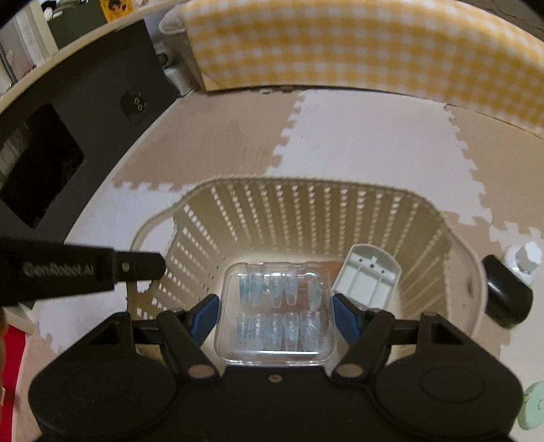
The distance from the camera to the surface at column 87, row 306 is 0.25 metres.
The straight-line distance between the cream slatted basket at column 306, row 211 and the pale grey plastic shell at column 367, row 278 is 0.07 metres.
The vector from the surface at column 236, row 198 to the surface at column 130, row 67 has a length of 0.45 metres.
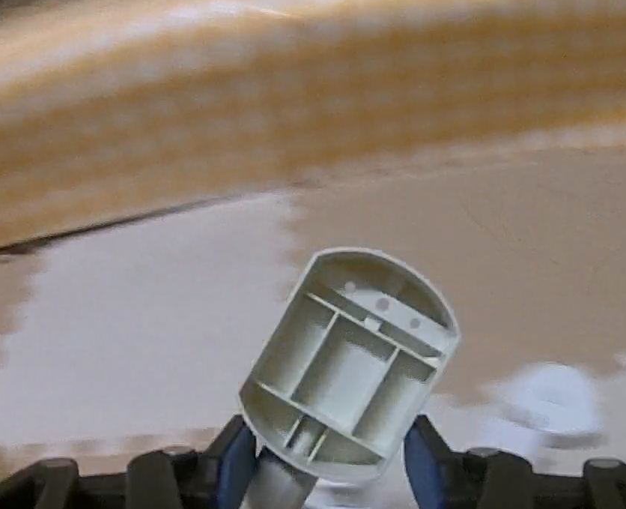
The distance from the camera to the surface at column 362, row 260 is 0.13 metres.
The straight-line distance between the surface at column 52, row 363 and the grey housing at column 349, row 363 is 0.38 metres.
The vector from the surface at column 394, row 29 to the surface at column 53, row 169 has a length of 0.37 metres.
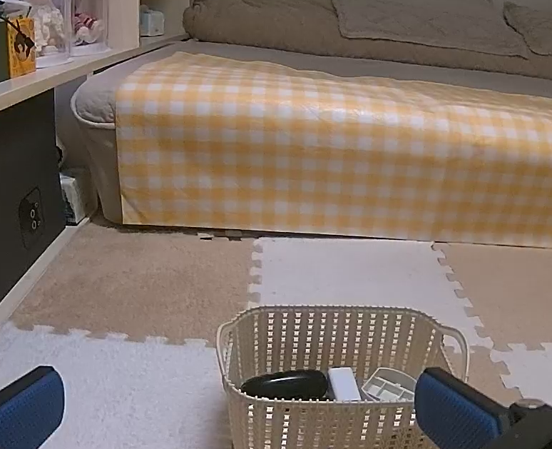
The distance from the camera to the foam floor mat at column 127, row 398 is 0.48 metres.
The straight-line distance between the foam floor mat at column 127, row 398 and the surface at column 458, row 284 is 0.48 metres.
The vector from the bed at column 391, row 155 to the surface at column 149, row 283 has a length of 0.39 metres.
